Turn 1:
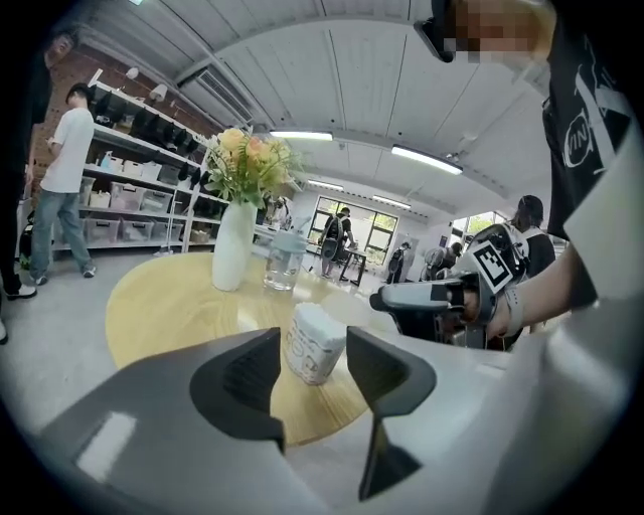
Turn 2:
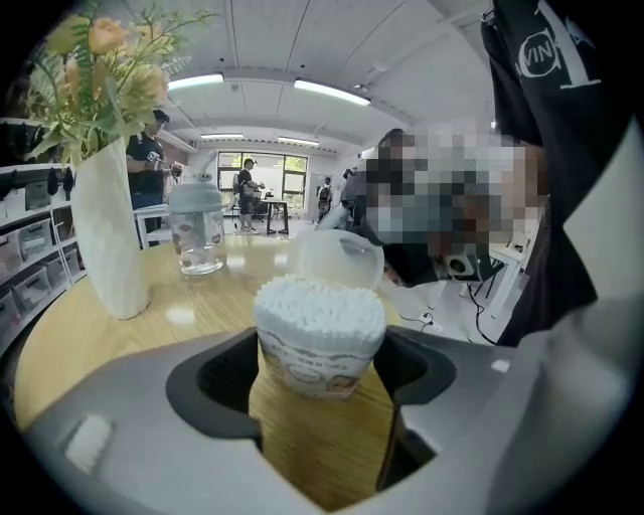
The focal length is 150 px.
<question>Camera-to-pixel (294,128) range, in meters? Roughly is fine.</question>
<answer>3.4</answer>
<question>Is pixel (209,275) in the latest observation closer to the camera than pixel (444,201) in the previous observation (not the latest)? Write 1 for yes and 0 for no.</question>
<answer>1</answer>
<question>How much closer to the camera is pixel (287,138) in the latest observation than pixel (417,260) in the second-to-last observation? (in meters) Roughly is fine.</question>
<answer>1.5</answer>
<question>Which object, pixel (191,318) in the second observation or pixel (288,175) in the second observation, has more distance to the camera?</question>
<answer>pixel (288,175) in the second observation</answer>
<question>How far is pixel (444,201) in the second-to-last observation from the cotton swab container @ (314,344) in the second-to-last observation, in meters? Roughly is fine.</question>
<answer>5.3</answer>
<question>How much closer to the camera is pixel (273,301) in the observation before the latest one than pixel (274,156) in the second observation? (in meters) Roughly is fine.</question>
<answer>4.7</answer>
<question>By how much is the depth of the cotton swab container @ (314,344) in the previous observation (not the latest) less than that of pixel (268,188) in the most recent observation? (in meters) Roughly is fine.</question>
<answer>5.2</answer>
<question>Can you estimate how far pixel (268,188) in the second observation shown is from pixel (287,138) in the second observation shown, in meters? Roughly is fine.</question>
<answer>2.0</answer>
